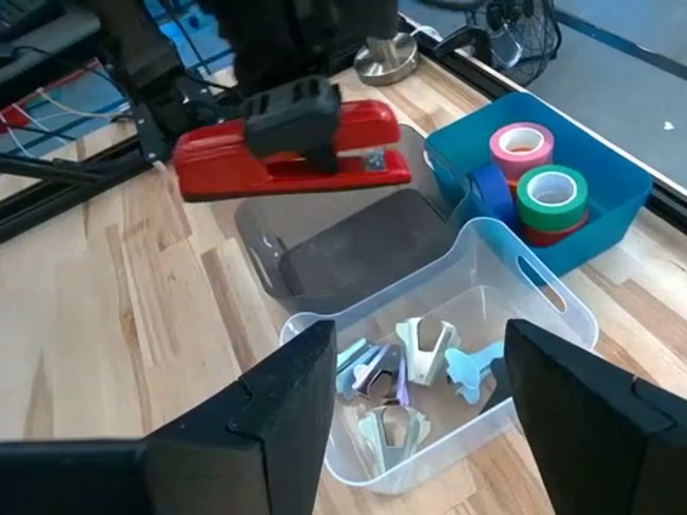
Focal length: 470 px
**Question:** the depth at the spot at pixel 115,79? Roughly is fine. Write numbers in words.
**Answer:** sixty-two centimetres

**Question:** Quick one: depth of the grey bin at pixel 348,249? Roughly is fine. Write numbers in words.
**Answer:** forty-nine centimetres

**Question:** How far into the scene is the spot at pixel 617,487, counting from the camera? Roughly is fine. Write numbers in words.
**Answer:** six centimetres

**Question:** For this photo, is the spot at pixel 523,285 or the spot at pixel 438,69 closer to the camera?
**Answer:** the spot at pixel 523,285

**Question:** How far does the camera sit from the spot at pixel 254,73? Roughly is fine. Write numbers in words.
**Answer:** twenty-nine centimetres

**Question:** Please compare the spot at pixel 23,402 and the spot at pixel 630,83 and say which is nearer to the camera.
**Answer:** the spot at pixel 23,402

